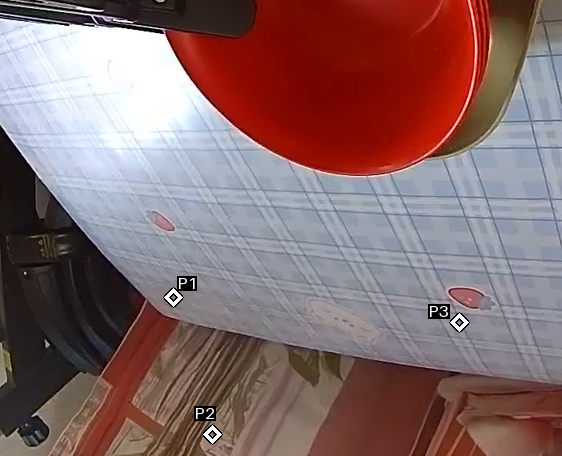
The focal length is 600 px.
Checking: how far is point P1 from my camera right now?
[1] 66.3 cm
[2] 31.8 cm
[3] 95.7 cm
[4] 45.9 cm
[1] 66.3 cm
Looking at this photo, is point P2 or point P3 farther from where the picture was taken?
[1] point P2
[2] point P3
[1] point P2
